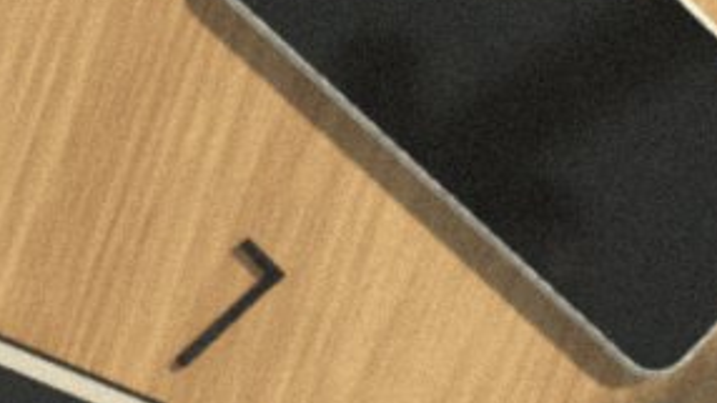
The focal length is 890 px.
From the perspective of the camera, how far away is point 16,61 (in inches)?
8.01

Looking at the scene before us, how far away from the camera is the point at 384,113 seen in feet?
0.639

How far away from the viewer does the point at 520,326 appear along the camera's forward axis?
20.9 centimetres

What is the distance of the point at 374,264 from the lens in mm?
208

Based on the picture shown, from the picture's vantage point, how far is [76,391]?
204mm

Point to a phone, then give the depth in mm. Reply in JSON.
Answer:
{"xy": [525, 61], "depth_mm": 192}

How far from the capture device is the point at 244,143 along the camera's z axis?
0.205m

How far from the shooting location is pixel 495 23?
19.2cm

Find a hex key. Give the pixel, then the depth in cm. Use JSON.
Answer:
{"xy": [236, 306], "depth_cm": 20.7}

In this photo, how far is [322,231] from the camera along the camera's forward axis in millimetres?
207
